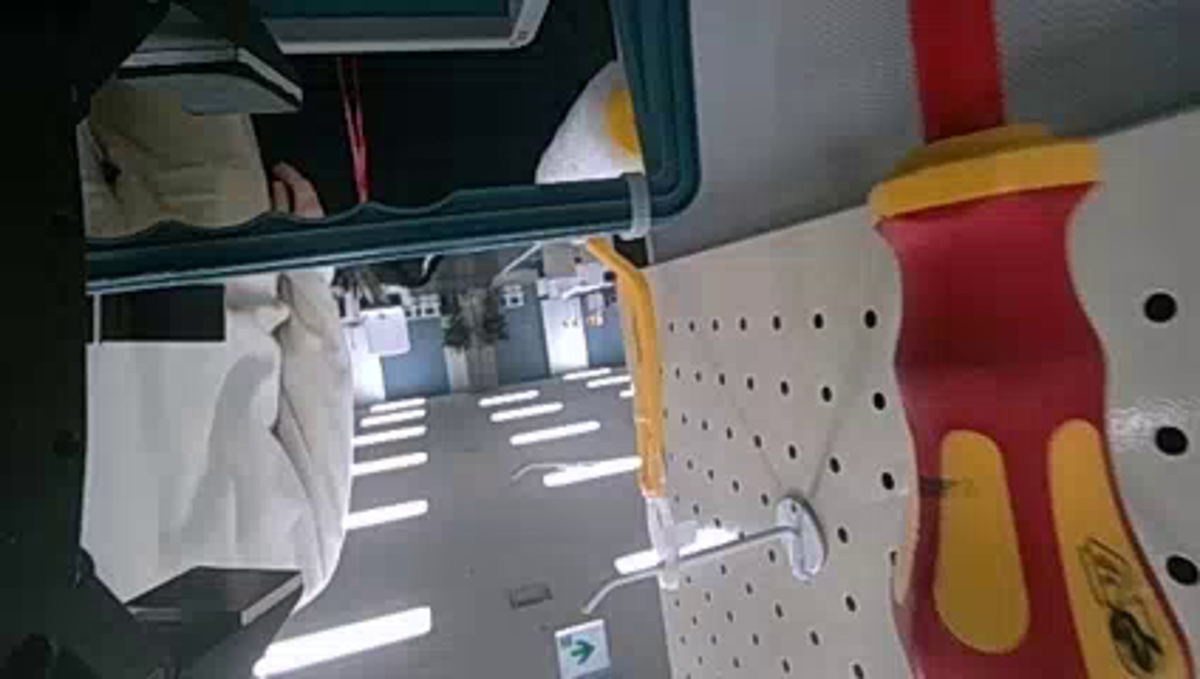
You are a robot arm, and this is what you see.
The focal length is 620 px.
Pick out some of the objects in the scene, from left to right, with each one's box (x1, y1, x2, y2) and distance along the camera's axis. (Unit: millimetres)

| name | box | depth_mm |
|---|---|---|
| dark teal plastic frame | [88, 0, 702, 291] | 146 |
| white and yellow object | [538, 62, 642, 184] | 200 |
| metal pegboard hook | [583, 498, 826, 614] | 271 |
| yellow plastic strap | [589, 238, 665, 498] | 247 |
| red and yellow screwdriver | [872, 0, 1194, 679] | 71 |

